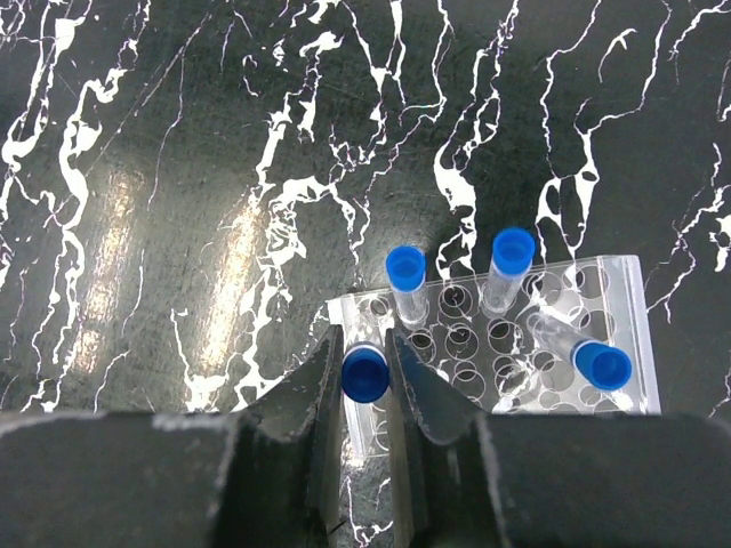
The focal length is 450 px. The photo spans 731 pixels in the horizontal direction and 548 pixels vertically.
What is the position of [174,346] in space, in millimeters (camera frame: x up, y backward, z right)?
(-39, -258, -113)

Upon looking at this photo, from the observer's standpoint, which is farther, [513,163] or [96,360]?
[96,360]

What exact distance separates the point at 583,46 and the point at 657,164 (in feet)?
0.22

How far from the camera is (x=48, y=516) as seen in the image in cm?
3.0

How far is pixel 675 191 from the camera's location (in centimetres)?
21.0

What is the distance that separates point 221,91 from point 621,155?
211 millimetres

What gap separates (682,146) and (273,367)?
0.23 metres

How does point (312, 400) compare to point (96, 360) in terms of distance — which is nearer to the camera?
point (312, 400)

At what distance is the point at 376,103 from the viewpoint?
23.2 centimetres

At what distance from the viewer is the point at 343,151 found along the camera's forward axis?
236 millimetres

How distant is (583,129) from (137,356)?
272 millimetres

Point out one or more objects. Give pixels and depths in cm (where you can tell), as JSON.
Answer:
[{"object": "clear perforated tube rack", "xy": [593, 285]}, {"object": "blue-capped test tube", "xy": [366, 372], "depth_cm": 11.5}]

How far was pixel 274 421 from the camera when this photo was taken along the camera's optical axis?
73mm

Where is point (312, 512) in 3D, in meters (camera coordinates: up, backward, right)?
(-0.032, -0.061, -0.008)

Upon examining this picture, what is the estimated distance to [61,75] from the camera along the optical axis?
0.26 metres

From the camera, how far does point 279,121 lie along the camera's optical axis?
0.790ft

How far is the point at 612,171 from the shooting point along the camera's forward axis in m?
0.21

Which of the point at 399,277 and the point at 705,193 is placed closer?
the point at 399,277
